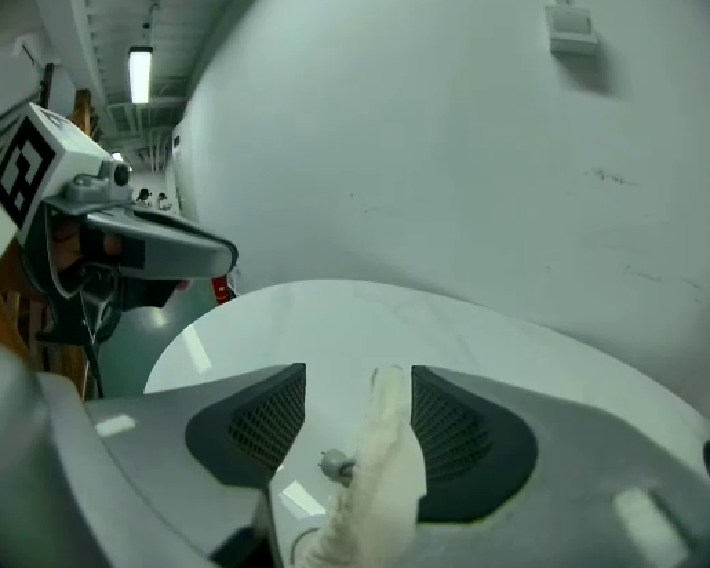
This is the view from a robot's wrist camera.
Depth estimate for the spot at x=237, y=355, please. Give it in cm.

32.1

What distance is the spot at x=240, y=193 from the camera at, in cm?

106.5

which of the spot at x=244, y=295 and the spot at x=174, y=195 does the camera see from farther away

spot at x=174, y=195

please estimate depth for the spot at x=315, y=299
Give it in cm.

47.9

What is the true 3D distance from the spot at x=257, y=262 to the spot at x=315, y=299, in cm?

86.9

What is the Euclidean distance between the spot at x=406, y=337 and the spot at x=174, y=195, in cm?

424.6

